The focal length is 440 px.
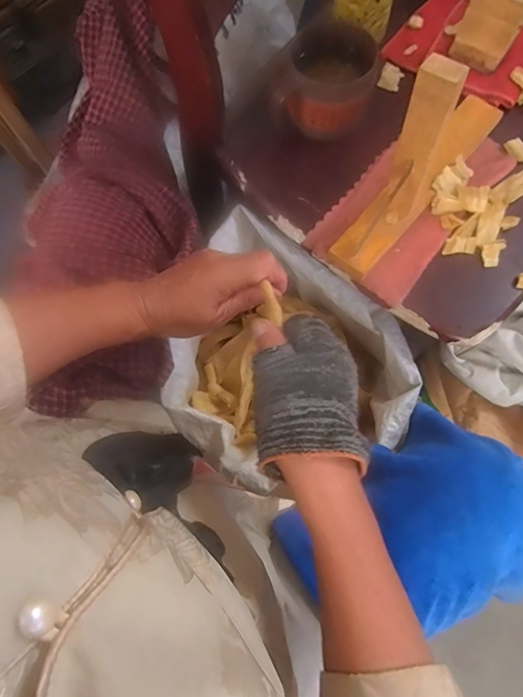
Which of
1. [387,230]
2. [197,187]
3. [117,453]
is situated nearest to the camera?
[117,453]

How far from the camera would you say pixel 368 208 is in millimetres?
468

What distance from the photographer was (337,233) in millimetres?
474

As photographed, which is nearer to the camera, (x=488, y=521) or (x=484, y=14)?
(x=488, y=521)

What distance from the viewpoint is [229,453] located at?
51.2 centimetres

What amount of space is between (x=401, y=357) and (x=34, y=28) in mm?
923

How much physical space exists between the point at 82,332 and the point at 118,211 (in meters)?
0.192

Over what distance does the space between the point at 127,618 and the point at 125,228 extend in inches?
15.91

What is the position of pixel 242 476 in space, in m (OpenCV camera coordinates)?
(-0.022, 0.148, 0.506)

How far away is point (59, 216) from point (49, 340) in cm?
19.8

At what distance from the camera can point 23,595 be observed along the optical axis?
13.8cm

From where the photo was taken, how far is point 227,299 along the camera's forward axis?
361 millimetres

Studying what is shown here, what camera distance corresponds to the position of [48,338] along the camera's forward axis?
0.333 meters

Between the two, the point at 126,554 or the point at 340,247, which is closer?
the point at 126,554

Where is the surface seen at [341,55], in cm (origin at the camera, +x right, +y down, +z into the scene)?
(9.0, -33.1, 49.3)

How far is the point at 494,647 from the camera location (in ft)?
2.584

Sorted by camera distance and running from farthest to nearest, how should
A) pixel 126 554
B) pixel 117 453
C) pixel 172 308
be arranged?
pixel 172 308, pixel 117 453, pixel 126 554

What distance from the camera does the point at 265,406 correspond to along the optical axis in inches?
10.56

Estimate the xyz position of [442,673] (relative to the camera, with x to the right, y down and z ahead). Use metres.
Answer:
(0.106, 0.190, 0.256)

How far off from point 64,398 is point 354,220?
35.4cm

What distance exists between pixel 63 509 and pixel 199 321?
0.214m

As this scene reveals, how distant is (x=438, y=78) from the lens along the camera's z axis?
1.053 ft

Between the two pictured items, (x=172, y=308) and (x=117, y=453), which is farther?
(x=172, y=308)
